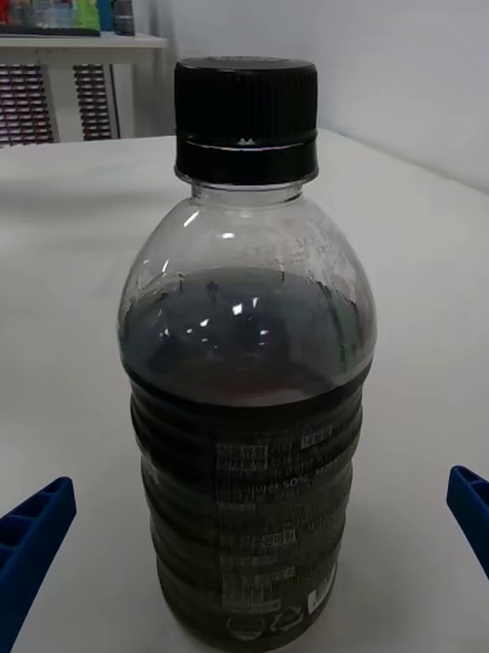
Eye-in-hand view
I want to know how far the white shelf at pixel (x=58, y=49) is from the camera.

Approximately 1356 mm.

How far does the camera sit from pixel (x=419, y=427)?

Maybe 275 mm.

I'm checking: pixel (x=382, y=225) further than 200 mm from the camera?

Yep

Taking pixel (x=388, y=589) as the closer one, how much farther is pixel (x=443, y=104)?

Around 507 mm, I think.

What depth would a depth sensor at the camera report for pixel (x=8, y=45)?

Roughly 1301 mm from the viewpoint.

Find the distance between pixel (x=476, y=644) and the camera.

Roughly 176 mm from the viewpoint.

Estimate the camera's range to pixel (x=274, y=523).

The depth is 133 mm.

